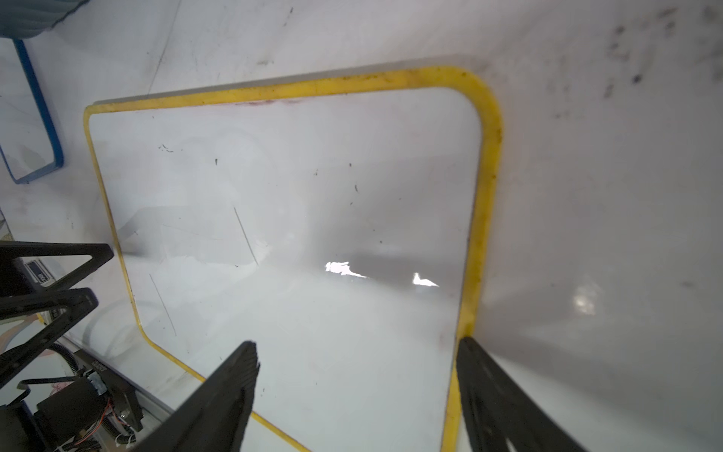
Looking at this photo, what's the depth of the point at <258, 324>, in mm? 167
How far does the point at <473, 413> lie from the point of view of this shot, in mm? 85
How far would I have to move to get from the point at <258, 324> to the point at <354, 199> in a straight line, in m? 0.112
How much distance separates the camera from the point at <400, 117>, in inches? 3.7
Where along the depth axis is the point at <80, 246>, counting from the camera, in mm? 232
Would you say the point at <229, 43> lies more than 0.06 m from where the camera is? yes
